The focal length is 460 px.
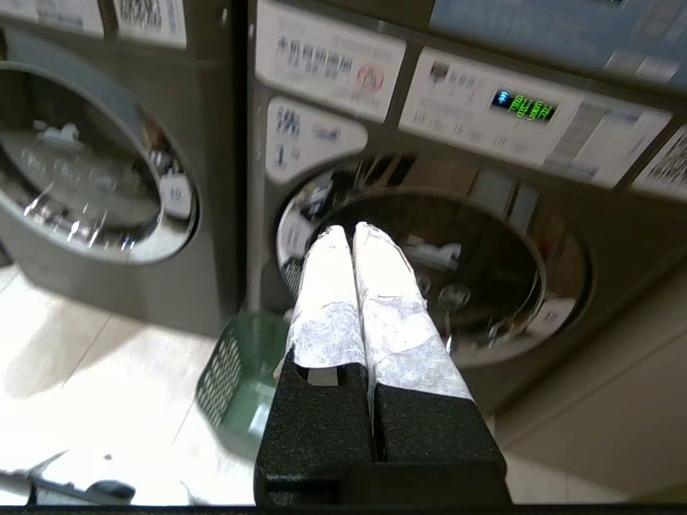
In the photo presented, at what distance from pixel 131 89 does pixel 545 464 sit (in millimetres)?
1308

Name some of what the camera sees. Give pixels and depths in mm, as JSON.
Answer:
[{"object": "pale floor", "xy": [31, 357], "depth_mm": 1200}, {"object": "green laundry basket", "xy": [235, 379], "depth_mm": 1153}]

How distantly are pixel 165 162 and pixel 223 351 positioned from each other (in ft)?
1.421

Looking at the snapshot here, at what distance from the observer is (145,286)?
1145 mm

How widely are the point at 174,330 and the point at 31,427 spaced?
41.7 cm

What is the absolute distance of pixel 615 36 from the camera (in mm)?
473

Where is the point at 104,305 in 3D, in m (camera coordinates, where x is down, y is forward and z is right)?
(0.134, 1.272, -0.675)

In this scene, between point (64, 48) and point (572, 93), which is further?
point (64, 48)

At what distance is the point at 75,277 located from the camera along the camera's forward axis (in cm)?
118.8

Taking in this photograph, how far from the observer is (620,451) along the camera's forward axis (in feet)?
3.626

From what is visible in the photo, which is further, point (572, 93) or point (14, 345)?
point (14, 345)

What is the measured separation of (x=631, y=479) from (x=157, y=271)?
4.147 ft

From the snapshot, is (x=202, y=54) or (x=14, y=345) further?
(x=14, y=345)

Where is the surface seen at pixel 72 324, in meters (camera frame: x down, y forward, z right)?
(0.189, 1.265, -0.766)

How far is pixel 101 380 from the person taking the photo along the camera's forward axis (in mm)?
1198

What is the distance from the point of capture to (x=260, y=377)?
1.235 m

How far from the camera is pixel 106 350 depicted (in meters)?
1.242

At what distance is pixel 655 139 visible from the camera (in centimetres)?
54.9
